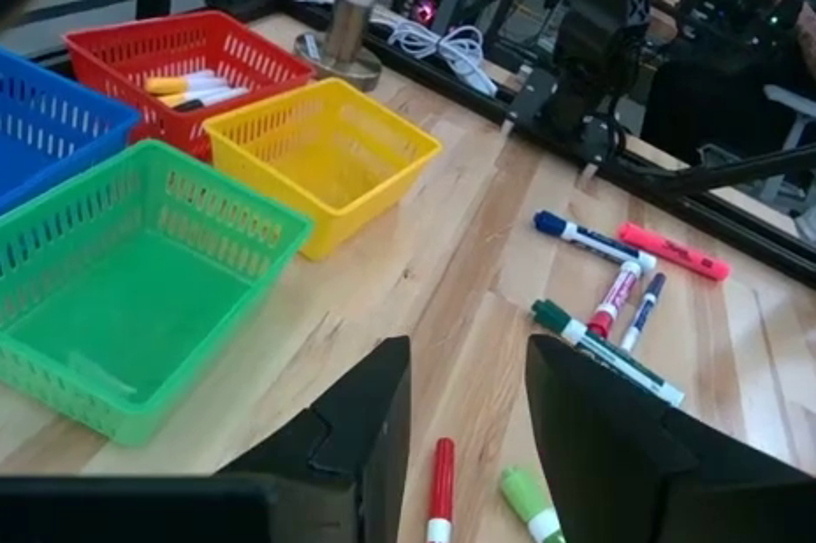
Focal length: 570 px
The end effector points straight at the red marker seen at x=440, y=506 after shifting 0.2cm left and 15.3cm down.
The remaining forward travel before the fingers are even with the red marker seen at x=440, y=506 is 12.8cm.
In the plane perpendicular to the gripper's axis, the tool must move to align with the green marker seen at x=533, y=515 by 4.7cm right and 16.8cm down.
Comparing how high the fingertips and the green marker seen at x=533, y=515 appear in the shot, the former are higher.
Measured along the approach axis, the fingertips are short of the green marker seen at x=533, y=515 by 13.7cm.
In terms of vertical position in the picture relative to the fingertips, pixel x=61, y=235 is further up.
